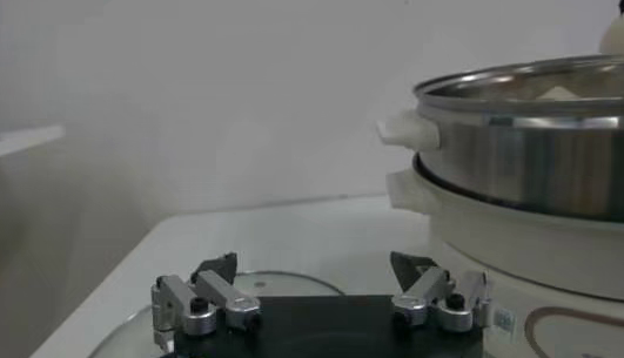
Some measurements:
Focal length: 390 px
1. closest to cam between the point at (x=524, y=296) and the point at (x=396, y=5)?
The point at (x=524, y=296).
2. Depth reading at the point at (x=48, y=36)?
Around 650 mm.
3. Distance from camera to the point at (x=156, y=74): does it exceed 1600 mm? Yes or no?
No.
4. In this photo, does the point at (x=555, y=89) lie less than 200 mm from the point the shot was taken from? Yes or no?
No.
